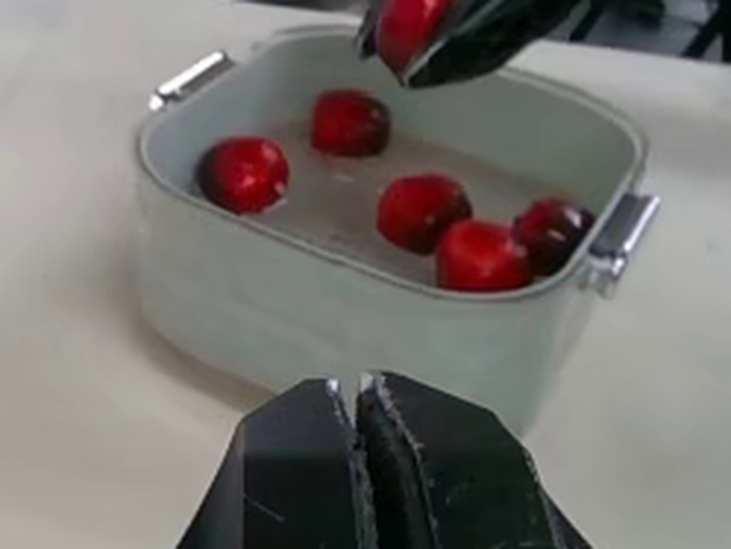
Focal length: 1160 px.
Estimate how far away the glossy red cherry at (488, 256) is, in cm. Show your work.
Actual span ≈ 2.7 cm
Endpoints: (438, 256), (526, 256)
Apparent span = 526 − 438 = 88 px
Depth = focal length × actual span ÷ apparent span = 1160 × 2.7 ÷ 88 = 35.6 cm
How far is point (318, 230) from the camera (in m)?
0.419
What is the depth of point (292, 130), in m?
0.450
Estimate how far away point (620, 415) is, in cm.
39.4
